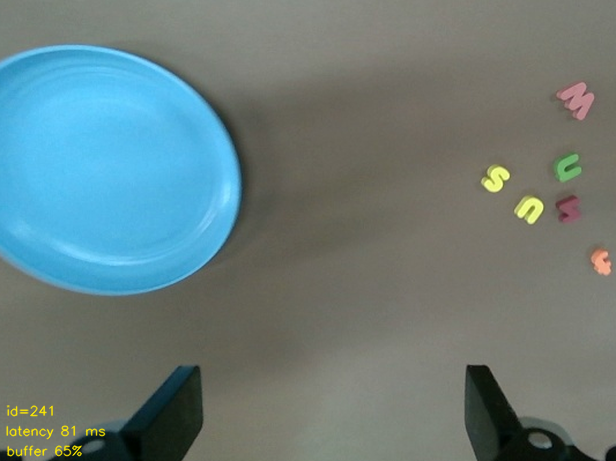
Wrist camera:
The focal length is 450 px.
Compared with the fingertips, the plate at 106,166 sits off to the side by 19 centimetres left.
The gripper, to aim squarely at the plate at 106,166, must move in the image up.
